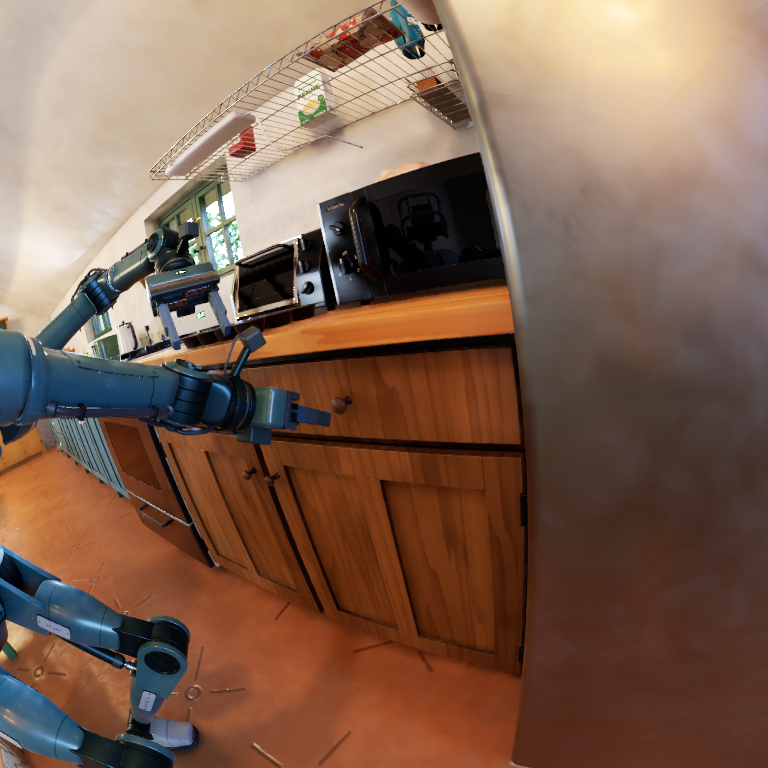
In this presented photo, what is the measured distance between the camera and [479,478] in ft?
1.805

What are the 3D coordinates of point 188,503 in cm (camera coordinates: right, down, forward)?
(-69.3, 42.4, 118.5)

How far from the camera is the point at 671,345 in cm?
18.8

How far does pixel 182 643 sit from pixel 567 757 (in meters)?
0.747

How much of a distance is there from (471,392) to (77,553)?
7.571 ft

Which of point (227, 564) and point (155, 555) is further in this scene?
point (155, 555)

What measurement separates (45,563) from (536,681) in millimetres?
2477

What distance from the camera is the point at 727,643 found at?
0.200 m

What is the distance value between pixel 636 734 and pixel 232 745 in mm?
916

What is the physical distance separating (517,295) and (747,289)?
6.16 inches

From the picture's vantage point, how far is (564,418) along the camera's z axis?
0.241m

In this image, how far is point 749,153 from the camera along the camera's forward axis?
0.392ft

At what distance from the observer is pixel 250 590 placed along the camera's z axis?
123.2 cm

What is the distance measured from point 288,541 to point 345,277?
26.29 inches

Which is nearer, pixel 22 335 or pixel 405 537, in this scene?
pixel 22 335

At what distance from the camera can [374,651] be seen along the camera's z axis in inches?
35.72

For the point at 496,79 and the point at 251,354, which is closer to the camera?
the point at 496,79

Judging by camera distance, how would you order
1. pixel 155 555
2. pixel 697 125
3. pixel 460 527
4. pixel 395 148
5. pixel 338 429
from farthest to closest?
pixel 155 555, pixel 395 148, pixel 338 429, pixel 460 527, pixel 697 125

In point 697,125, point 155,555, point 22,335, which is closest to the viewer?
point 697,125

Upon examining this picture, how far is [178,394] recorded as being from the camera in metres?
0.350

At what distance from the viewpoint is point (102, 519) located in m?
1.884

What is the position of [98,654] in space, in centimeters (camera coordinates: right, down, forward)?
(-59.9, 56.8, 49.4)

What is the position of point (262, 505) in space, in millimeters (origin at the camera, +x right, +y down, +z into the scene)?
(-307, 307, 897)
